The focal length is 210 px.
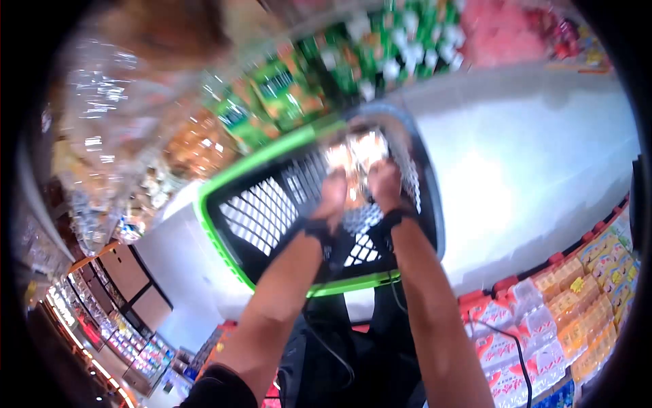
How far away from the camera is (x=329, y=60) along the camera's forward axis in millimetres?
254

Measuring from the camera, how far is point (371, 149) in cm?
75.0

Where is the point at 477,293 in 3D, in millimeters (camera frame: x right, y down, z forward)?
(956, 543, 993)

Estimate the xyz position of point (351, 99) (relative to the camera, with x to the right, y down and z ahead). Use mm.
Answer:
(39, -171, 300)

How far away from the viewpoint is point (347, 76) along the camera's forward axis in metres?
0.273

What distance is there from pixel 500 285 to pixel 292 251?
1397mm

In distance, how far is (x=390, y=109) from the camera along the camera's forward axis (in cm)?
30.6

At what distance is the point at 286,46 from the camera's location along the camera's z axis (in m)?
0.244

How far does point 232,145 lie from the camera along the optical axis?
1.296 feet

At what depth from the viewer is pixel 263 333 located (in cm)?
20.8

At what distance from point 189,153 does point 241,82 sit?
25.6 centimetres

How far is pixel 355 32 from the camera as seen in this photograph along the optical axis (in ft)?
0.717

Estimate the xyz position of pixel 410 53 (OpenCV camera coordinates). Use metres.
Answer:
(0.128, -0.237, 0.236)

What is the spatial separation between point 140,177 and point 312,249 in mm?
667

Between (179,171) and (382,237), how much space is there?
55.9cm

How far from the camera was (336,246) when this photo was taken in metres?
0.355
